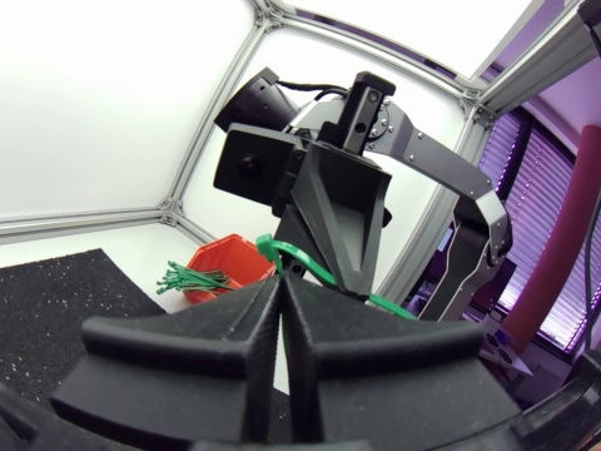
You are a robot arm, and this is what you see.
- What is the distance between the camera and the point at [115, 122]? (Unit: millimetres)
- Close to 525 mm.
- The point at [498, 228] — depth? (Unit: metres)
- Depth: 0.299 m.
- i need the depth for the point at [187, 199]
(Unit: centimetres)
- I'd estimate 89.0 cm.
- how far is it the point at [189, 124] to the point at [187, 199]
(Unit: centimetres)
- Estimated: 25.1 cm.
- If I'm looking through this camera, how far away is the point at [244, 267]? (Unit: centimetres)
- About 73.7 cm.
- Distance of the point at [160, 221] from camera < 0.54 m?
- no
